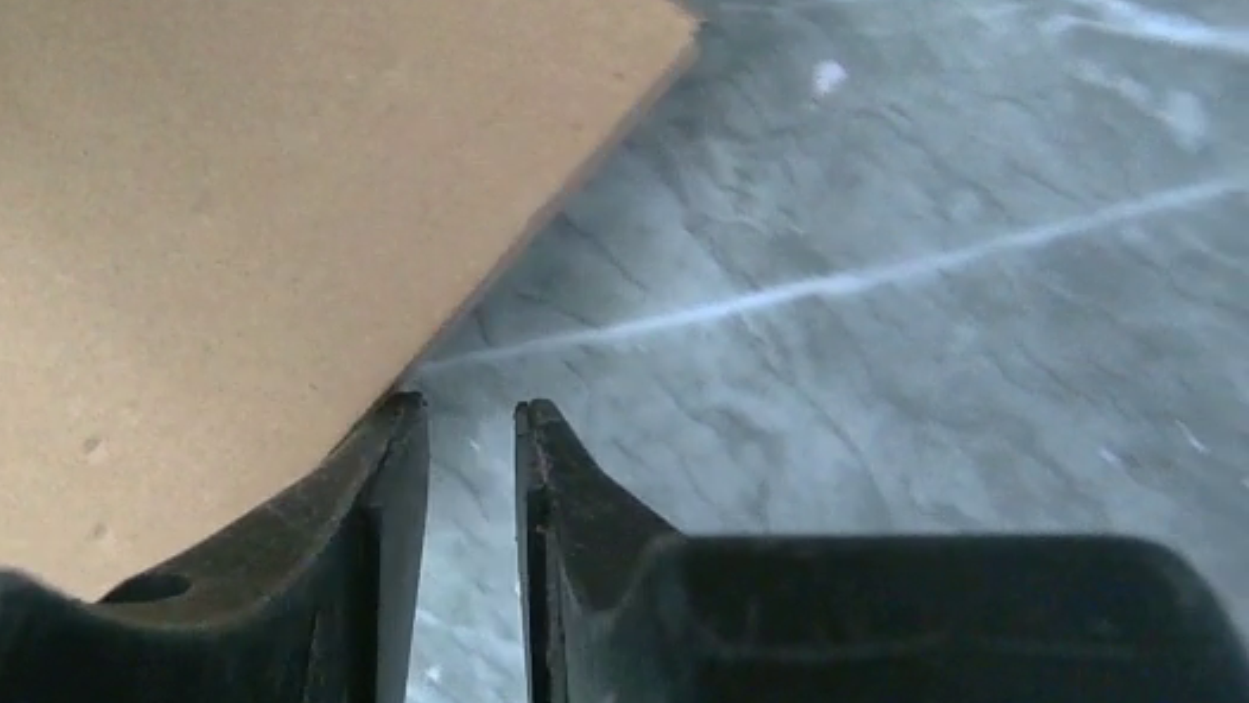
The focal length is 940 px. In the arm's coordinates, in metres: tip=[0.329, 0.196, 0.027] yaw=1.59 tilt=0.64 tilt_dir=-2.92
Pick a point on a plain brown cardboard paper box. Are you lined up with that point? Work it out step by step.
Plain brown cardboard paper box: pixel (165, 74)
Spot straight below the gripper: (506, 365)
Offset right in the image ≈ -0.042 m
Offset up in the image ≈ 0.051 m
Image right, in the arm's axes = (cos(yaw), sin(yaw)) = (cos(1.59), sin(1.59)) = (-0.019, 1.000)
Image up, in the arm's axes = (-sin(yaw), cos(yaw)) = (-1.000, -0.019)
Move = offset right · image right + offset up · image up = -0.042 · (-0.019, 1.000) + 0.051 · (-1.000, -0.019) = (-0.050, -0.043) m
Goal = tip + move = (0.329, 0.196) + (-0.050, -0.043) = (0.279, 0.153) m
Distance to move = √((-0.050)² + (-0.043)²) = 0.066 m
Lined up (within 0.02 m)? 0.066 ≥ 0.02, so no
